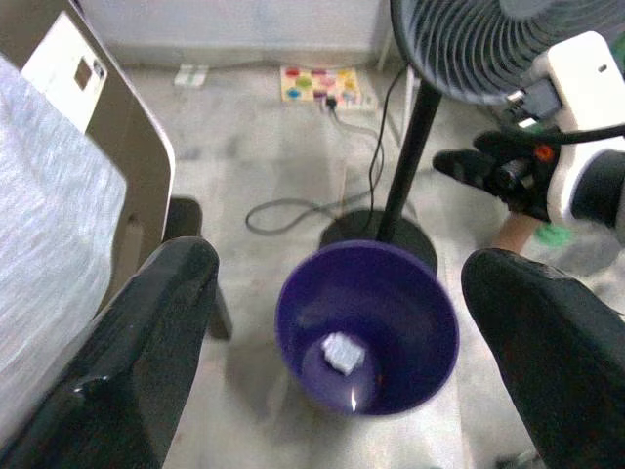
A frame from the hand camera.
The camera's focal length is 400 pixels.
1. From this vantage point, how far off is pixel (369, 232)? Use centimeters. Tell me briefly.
Around 101.0 cm.
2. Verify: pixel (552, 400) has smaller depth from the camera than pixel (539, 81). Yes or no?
yes
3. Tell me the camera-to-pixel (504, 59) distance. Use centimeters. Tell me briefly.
Looks like 44.2 cm.
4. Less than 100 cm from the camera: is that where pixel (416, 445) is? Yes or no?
yes
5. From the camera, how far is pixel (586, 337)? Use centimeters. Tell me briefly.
I'd say 6.3 cm.
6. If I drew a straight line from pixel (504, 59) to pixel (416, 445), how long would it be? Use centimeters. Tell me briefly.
They're about 69.3 cm apart.
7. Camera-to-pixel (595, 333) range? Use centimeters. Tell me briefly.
It's about 6.3 cm away.
